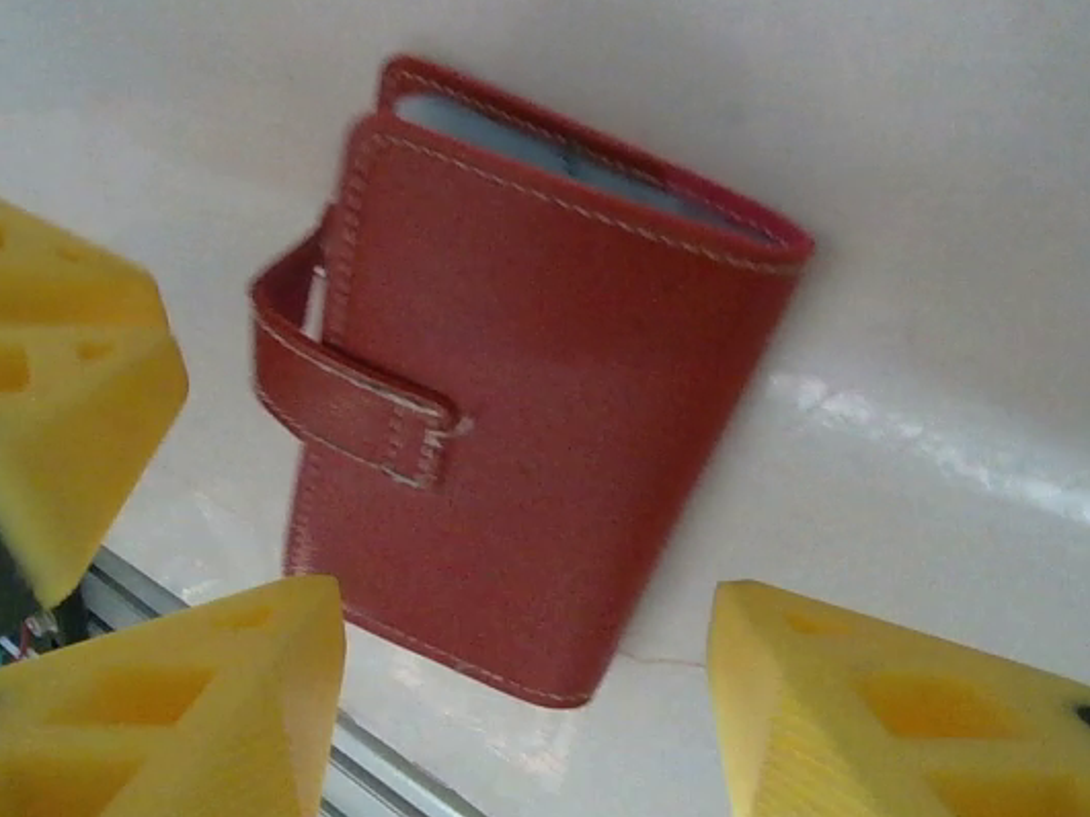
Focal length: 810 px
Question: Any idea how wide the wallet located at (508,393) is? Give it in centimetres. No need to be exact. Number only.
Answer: 9

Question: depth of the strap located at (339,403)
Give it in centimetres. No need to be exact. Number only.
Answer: 14

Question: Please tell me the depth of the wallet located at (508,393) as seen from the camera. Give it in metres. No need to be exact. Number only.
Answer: 0.13

